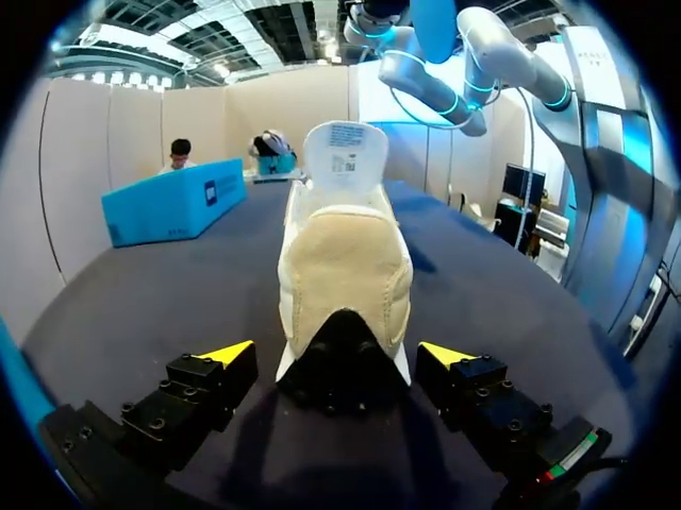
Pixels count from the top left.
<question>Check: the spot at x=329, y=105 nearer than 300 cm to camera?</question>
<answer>Yes.</answer>
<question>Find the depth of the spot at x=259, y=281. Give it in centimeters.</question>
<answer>26 cm.</answer>
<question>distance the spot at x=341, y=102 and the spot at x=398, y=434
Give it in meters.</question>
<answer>2.51 m.</answer>
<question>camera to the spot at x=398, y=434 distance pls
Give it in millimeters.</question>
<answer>106 mm.</answer>
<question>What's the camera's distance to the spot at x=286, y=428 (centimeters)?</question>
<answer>11 cm.</answer>
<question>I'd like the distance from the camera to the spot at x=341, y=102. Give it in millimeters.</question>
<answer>1910 mm.</answer>
